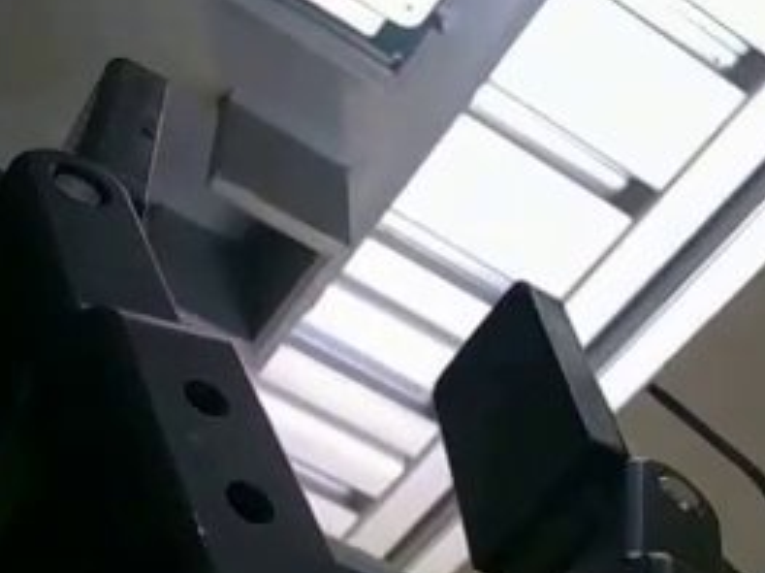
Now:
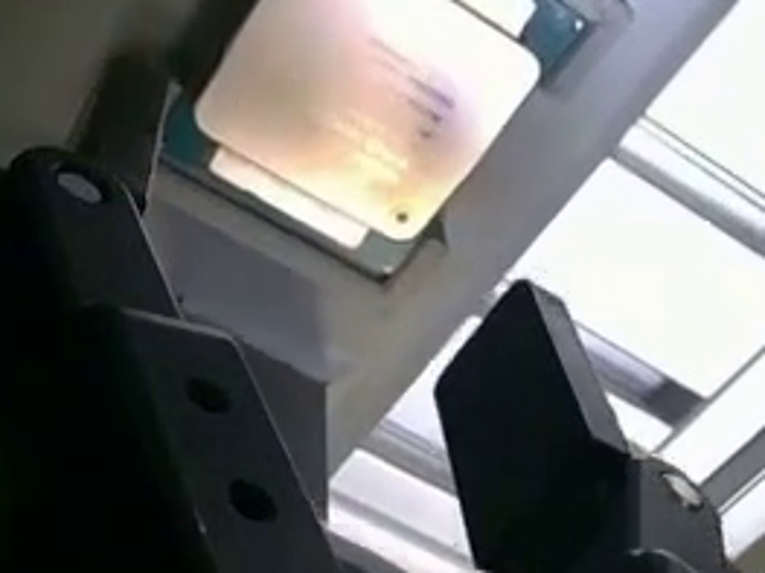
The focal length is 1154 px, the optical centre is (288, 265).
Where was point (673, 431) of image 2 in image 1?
[631, 223]
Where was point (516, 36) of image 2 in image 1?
out of view
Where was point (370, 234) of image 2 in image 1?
[385, 23]
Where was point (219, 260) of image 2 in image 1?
[261, 58]
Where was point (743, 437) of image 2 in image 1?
[689, 228]
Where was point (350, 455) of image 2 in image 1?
[364, 243]
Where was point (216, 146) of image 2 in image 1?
out of view
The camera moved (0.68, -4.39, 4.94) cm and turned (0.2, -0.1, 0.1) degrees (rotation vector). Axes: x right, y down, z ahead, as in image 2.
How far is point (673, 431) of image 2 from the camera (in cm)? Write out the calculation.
Same point in image 1: (631, 223)
Lens distortion: small
Without the rotation = (631, 223) rotated by (-0.2, 0.1, -0.1) degrees = (633, 226)
Disparity in y = 226 - 431 = -205 px
Pixels from centre = 226 - 265 = -39 px
Depth = (focal length × move down - pixels from centre × move ahead) / disparity = (1154 × (-4.39) - (-39) × 4.94) / (-205) = (-5066.06 - (-192.66)) / (-205) = -4873.4 / (-205) = 23.8 cm
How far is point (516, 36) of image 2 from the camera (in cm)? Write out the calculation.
Same point in image 1: out of view, so can't triangulate
Depth ≈ 17.0 cm
